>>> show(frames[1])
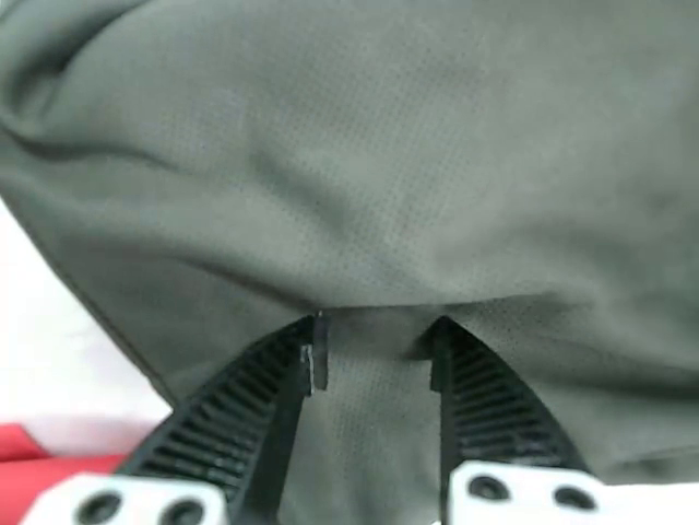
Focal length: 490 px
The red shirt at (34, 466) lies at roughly 12.2 cm from the camera.
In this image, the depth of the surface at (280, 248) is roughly 12.1 cm.
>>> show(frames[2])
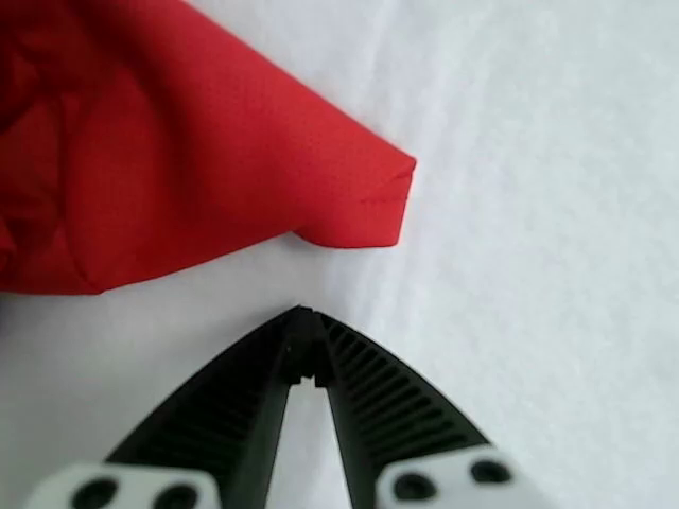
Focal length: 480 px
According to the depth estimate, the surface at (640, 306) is 12.3 cm from the camera.
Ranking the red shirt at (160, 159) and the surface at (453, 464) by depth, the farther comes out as the red shirt at (160, 159).
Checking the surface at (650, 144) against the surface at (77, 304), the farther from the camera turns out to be the surface at (77, 304).
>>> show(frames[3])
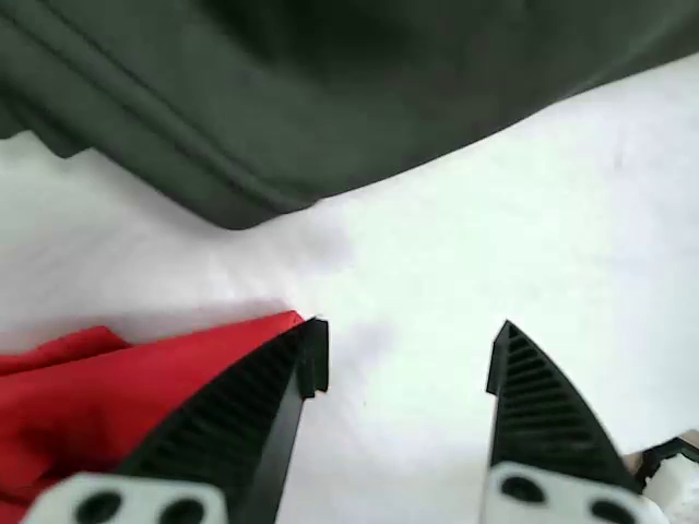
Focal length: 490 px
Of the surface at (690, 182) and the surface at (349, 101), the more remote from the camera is the surface at (690, 182).
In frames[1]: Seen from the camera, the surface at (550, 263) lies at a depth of 13.0 cm.
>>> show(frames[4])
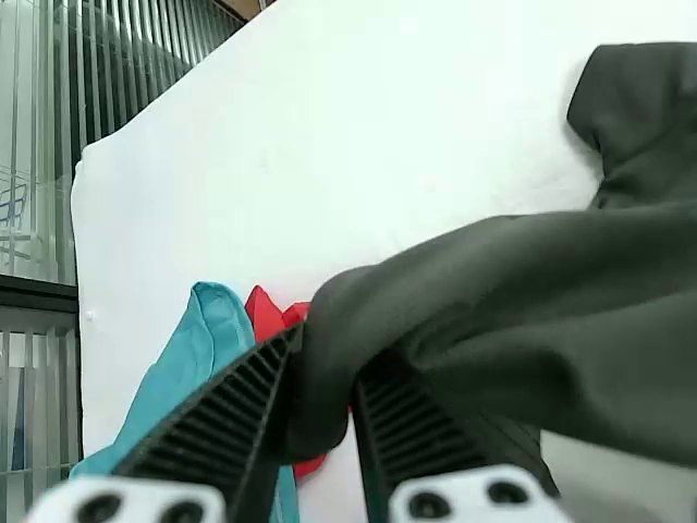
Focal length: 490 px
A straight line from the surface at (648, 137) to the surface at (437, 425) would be 26.7 cm long.
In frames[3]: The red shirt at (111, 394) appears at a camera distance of 15.1 cm.
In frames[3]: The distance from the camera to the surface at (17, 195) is 14.0 cm.
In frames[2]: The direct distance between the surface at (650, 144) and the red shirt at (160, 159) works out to 11.9 cm.
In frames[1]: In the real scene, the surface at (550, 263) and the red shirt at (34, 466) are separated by 14.1 cm, point to point.
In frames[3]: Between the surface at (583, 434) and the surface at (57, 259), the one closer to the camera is the surface at (583, 434).
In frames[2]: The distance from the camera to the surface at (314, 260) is 13.2 cm.
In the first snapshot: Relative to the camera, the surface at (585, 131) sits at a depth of 12.5 cm.
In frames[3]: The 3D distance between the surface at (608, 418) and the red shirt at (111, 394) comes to 20.7 cm.
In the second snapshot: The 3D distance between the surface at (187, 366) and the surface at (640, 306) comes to 12.5 cm.
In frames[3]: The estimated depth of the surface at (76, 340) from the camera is 16.0 cm.
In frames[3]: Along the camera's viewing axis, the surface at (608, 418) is 22.5 cm out.
